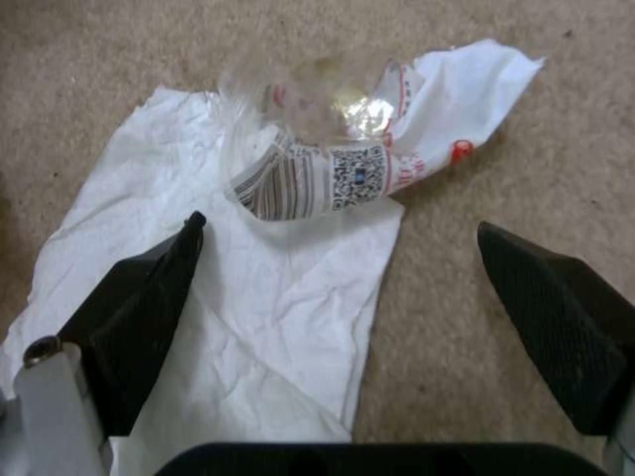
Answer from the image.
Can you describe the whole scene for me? The view looks down past two black gripper fingers at a speckled, beige-brown surface. A creased white tissue spreads across the left side, and a shiny plastic wrapper with a barcode, a square code and red print rests at its upper edge.
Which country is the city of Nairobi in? Kenya
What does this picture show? A crumpled plastic wrapper and a white tissue lie on a beige-brown surface, with a gripper's dark fingers reaching in from the sides.
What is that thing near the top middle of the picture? It's a crumpled, partly clear plastic wrapper with printing on it.
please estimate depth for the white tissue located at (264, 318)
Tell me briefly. 0.124 m.
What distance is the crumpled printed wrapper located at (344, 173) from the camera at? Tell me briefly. The crumpled printed wrapper located at (344, 173) sits about 0.118 m away.
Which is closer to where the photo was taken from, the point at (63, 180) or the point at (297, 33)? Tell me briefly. The point at (63, 180) is nearer.
